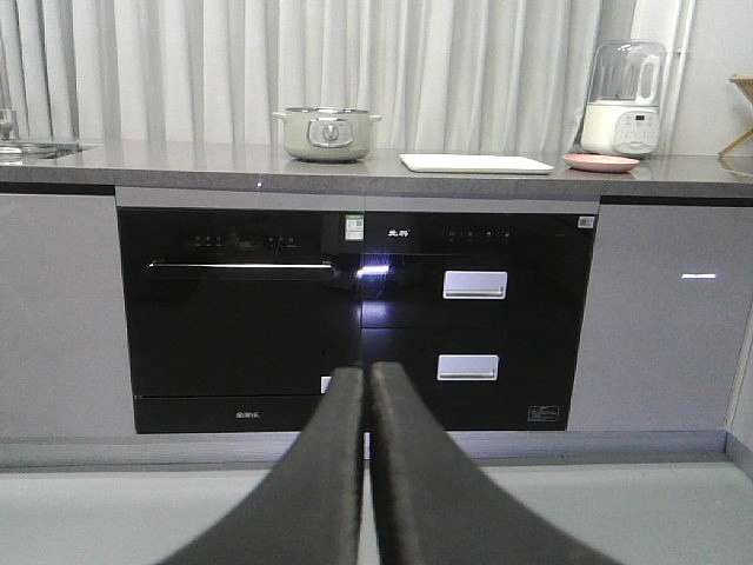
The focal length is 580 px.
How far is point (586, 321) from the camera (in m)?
1.54
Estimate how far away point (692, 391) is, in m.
1.63
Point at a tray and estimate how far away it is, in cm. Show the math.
Pixel: (477, 163)
Edges: (401, 163), (549, 165)
Span in the image = √((549 − 401)² + (165 − 163)²) = 148 px
Physical span ≈ 39.1 cm
Distance from the camera = focal length × physical span ÷ span in the image = 580 × 39.1 ÷ 148 = 153.2 cm
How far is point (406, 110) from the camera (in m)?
1.97
